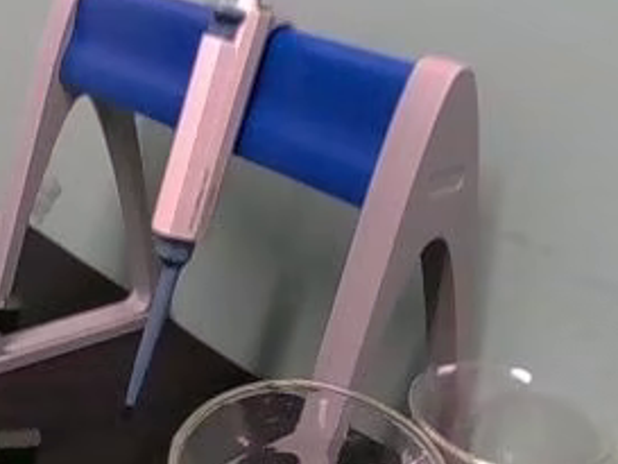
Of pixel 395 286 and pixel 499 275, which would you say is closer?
pixel 395 286

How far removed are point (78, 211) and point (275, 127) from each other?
1.315 ft

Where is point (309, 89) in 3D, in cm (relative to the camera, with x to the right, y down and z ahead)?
(-0.1, -6.9, 42.9)

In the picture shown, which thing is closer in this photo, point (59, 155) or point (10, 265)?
point (10, 265)

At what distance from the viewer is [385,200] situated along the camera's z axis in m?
0.389

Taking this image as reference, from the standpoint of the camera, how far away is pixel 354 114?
0.413 m

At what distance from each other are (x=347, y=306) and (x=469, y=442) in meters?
0.129

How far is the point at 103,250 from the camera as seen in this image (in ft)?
2.536

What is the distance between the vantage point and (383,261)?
0.390 m

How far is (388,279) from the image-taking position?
39.5 centimetres

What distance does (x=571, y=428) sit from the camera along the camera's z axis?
437mm

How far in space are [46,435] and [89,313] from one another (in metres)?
0.141

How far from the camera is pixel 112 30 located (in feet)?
1.728

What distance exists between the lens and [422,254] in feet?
1.444

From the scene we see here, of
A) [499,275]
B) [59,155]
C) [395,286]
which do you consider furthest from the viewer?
[59,155]

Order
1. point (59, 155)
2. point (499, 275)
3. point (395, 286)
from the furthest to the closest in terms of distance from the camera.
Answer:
point (59, 155) → point (499, 275) → point (395, 286)

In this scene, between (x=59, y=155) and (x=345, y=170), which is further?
(x=59, y=155)

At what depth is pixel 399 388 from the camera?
559 millimetres

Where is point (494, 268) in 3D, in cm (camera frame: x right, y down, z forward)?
(10.0, 2.0, 49.2)

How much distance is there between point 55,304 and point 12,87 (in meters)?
0.242

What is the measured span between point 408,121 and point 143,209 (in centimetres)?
31.6

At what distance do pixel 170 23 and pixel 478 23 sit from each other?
0.547 ft

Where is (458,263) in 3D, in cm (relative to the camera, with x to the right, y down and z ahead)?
(7.2, 1.5, 43.7)
